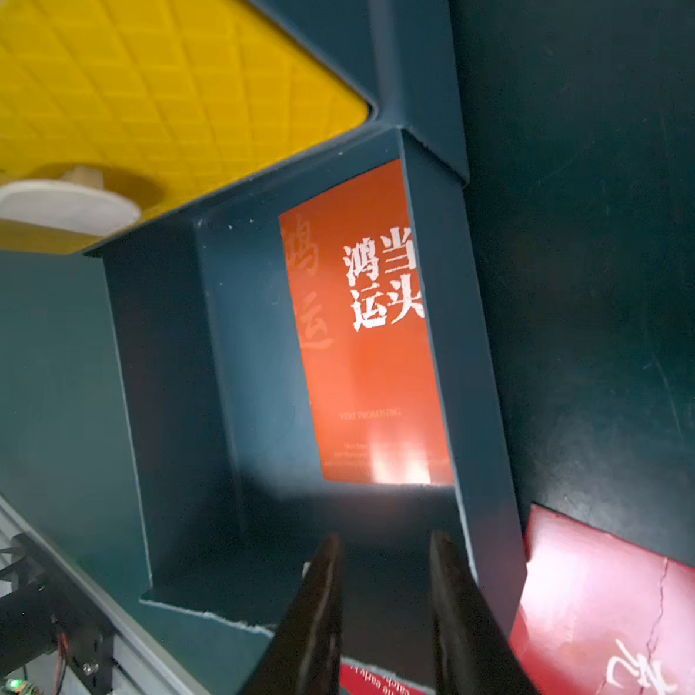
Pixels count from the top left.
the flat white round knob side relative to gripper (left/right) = Left
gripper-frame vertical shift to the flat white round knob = Up by 7 centimetres
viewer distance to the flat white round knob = 12 centimetres
